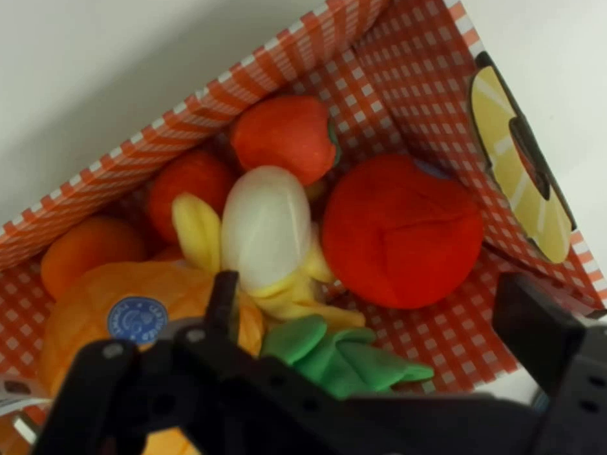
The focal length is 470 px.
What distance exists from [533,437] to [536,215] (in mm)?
117

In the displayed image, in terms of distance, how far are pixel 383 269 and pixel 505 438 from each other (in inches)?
5.65

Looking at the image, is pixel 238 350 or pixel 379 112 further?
pixel 379 112

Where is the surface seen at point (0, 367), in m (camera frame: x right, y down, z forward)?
(-0.145, 0.067, 0.218)

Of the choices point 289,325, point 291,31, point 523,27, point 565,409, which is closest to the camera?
point 565,409

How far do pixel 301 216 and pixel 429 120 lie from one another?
0.263ft

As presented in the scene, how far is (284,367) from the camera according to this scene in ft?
0.315

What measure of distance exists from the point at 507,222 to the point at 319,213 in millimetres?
96

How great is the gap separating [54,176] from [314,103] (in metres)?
0.171

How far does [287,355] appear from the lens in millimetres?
211

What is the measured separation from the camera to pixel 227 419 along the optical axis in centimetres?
9.6

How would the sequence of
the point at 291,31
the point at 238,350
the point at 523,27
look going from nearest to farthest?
the point at 238,350, the point at 291,31, the point at 523,27

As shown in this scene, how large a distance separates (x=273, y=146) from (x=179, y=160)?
55 mm

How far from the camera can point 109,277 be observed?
197 millimetres

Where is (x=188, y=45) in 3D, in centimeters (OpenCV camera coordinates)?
(-6.6, -10.4, 26.7)

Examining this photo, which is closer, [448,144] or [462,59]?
[462,59]

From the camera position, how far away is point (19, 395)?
0.573 feet

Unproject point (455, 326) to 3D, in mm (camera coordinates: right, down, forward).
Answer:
(78, 51, 252)

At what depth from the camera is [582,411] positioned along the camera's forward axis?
0.087 meters

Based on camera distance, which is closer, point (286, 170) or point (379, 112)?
point (286, 170)

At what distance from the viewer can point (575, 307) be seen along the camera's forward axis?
8.89 inches

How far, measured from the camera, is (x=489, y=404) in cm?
9.7

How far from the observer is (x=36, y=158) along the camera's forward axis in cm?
28.4
